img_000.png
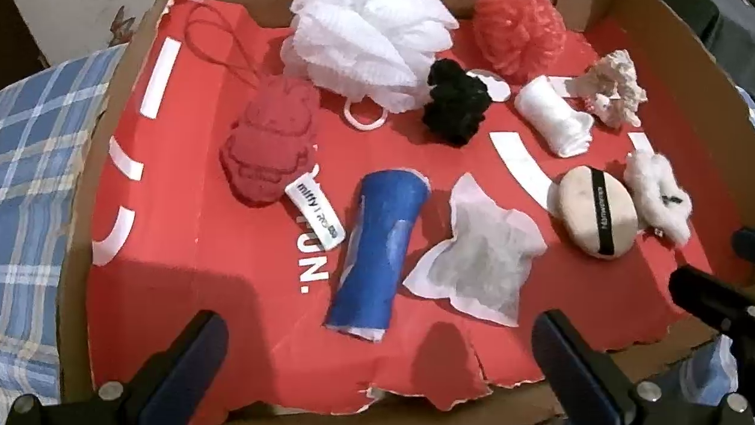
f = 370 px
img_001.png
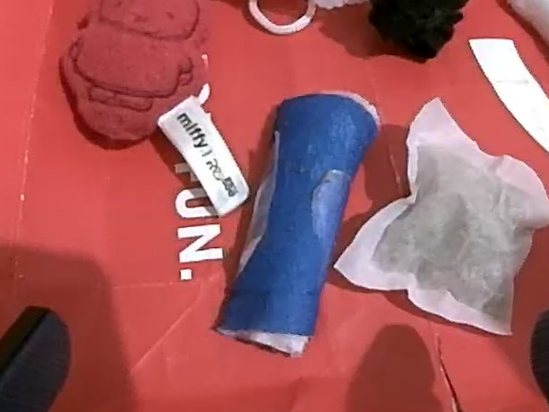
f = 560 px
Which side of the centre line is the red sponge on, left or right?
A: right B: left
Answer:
B
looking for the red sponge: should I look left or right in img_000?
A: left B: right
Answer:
B
